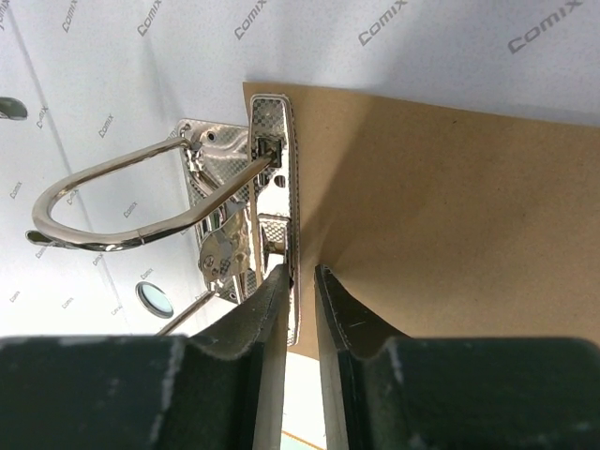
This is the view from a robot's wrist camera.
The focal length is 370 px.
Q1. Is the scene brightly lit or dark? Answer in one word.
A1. Bright

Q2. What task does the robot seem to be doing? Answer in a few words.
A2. Handling a metal clip mechanism

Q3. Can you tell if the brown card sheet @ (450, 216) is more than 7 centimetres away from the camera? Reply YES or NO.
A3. YES

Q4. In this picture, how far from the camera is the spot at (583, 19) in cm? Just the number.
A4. 8

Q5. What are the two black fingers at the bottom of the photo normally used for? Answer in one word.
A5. Gripping

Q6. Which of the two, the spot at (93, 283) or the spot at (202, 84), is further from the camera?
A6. spot at (93, 283)

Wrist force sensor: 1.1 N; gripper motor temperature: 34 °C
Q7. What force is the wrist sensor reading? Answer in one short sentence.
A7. The wrist force sensor reads 1.1 N.

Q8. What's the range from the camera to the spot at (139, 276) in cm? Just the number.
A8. 20

